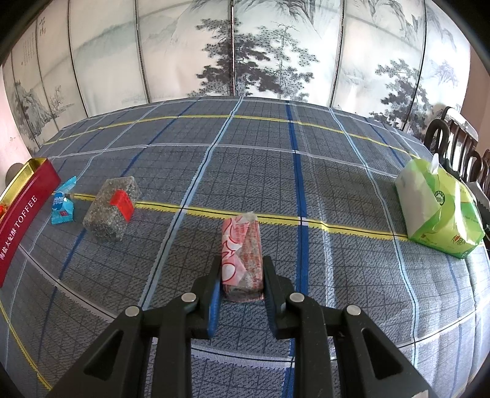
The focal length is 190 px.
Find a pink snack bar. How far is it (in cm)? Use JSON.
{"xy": [242, 274], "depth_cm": 9.6}
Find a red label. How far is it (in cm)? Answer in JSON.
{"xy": [119, 199], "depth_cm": 14.0}
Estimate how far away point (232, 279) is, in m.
0.094
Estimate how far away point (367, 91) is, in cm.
64.9
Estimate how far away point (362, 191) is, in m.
0.180
